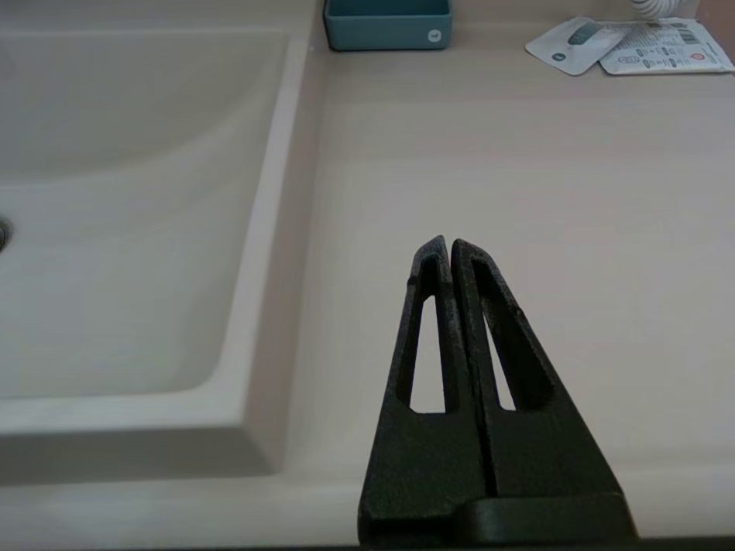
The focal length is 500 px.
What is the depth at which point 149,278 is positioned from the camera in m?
0.386

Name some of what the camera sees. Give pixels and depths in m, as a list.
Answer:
- basin [91,229]: 0.437 m
- counter [578,229]: 0.327 m

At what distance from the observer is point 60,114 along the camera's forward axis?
45.1cm

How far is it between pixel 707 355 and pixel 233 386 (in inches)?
10.04

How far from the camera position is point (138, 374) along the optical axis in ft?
1.091

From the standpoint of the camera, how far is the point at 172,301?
1.193ft

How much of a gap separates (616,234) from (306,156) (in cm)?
22.3

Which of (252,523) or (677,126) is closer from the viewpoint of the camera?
(252,523)

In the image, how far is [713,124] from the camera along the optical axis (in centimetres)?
38.1

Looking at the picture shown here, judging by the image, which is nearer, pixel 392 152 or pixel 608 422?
pixel 608 422

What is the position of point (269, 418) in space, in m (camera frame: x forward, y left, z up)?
(0.240, 0.046, -0.068)

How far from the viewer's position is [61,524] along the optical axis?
0.247m

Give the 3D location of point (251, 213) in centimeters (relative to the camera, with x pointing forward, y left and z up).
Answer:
(31.6, 7.1, 3.9)

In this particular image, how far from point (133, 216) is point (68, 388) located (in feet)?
0.528

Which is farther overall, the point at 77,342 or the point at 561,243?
the point at 77,342

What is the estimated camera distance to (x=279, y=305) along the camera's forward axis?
27.2 centimetres

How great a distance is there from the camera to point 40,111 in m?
0.450

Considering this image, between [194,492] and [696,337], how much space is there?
28.5cm
